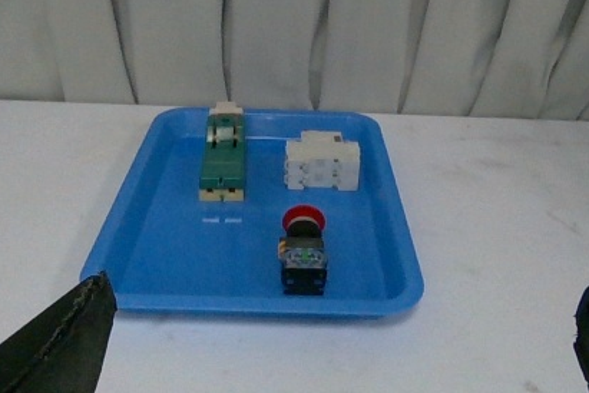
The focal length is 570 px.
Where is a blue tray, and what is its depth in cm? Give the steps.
Location: (178, 253)
Edges: (112, 208), (405, 217)
Apparent span = sqrt((405 - 112)^2 + (217 - 208)^2) = 293 px
Actual span: about 26.1 cm
Depth = focal length * actual span / apparent span = 570 * 26.1 / 293 = 50.8 cm
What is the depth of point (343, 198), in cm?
58.6
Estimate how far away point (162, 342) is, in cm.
42.4
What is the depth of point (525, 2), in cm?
65.3
